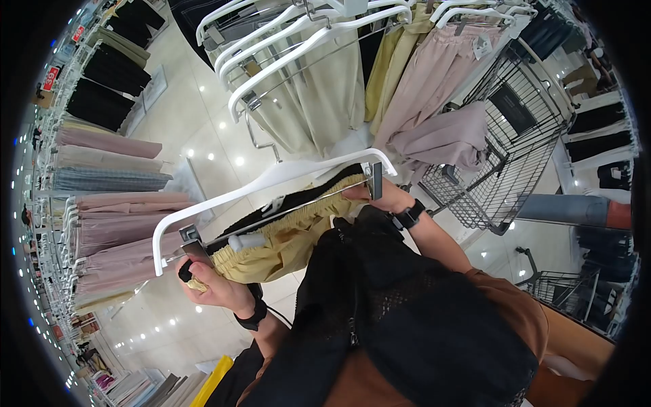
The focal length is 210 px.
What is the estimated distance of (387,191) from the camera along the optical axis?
0.362 meters

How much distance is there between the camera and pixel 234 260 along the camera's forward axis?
23.0cm

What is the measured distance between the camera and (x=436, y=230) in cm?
35.1

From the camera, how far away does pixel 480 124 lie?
1.751 ft

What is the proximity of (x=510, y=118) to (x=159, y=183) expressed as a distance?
7.122 ft

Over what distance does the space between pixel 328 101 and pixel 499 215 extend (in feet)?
2.749

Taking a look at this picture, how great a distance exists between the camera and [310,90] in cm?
61.6

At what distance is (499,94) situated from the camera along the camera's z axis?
2.164 ft

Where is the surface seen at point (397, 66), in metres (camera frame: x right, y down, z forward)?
(0.198, -0.410, 0.493)

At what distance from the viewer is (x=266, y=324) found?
0.297 m

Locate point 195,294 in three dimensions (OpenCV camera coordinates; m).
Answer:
(-0.162, 0.108, 0.196)

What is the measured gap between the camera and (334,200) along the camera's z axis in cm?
32.6

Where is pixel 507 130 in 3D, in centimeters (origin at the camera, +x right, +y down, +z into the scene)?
(96.4, -40.3, 76.8)

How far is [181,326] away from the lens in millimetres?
1803

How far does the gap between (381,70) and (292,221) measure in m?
0.696

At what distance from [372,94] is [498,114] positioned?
702 mm
